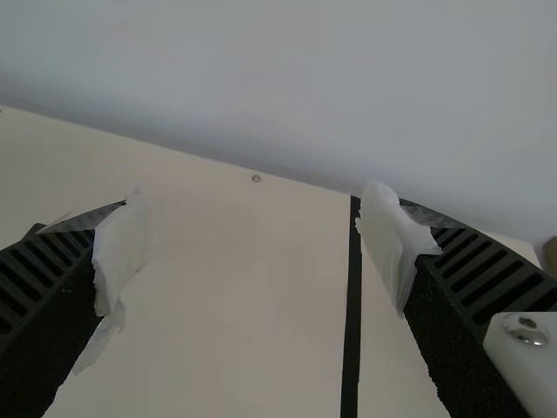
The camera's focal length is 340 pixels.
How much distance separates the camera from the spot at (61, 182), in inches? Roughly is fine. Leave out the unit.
19

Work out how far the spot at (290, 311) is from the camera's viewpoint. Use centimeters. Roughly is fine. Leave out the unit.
42

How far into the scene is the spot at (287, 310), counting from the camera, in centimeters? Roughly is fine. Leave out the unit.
42

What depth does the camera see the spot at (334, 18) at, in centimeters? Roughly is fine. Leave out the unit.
43

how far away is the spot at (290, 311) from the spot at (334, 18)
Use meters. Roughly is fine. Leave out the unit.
0.37

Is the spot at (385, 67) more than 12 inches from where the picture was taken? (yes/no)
Yes.

